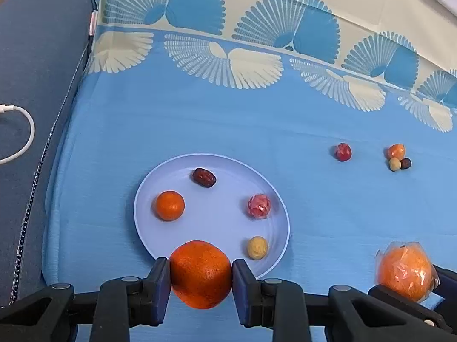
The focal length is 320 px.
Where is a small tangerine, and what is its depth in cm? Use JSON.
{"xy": [168, 205], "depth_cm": 37.9}
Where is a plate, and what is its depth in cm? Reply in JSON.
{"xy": [212, 216], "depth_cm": 40.8}
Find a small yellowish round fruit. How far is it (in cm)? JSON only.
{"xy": [257, 247], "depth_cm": 37.0}
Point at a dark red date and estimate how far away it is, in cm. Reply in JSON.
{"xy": [204, 177], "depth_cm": 42.7}
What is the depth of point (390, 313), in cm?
7.4
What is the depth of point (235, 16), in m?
0.619
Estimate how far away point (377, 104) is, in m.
0.672
